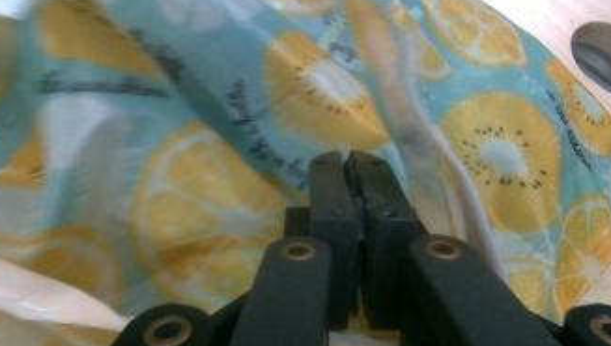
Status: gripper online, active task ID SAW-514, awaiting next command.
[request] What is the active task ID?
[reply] The active task ID is SAW-514.
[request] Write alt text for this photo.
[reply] A black gripper in front of blue plastic-like material printed with yellow kiwi and citrus slices.
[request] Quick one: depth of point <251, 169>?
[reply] 144 mm
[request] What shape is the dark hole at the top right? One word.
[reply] Oval
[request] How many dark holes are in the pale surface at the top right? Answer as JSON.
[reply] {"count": 1}
